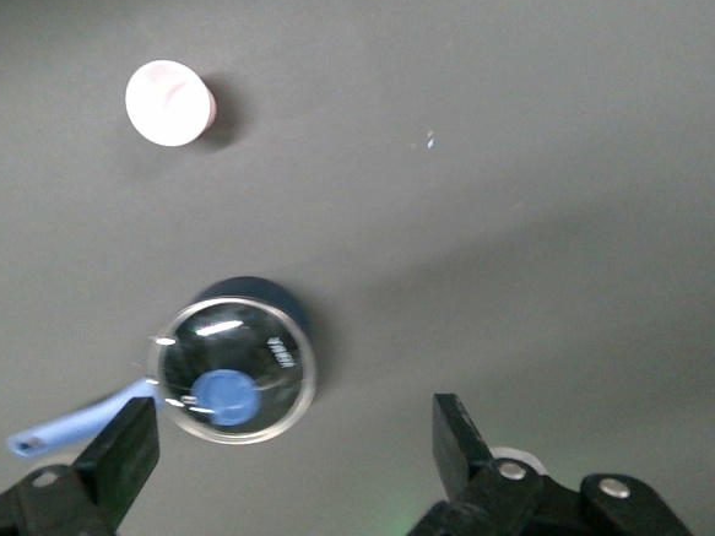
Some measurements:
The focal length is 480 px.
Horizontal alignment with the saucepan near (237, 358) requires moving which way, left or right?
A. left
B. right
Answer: A
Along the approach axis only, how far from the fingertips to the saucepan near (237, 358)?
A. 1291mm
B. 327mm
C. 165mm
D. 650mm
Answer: B
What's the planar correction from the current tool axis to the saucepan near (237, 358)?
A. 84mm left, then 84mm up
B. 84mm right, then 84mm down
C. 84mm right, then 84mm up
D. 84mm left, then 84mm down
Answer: D
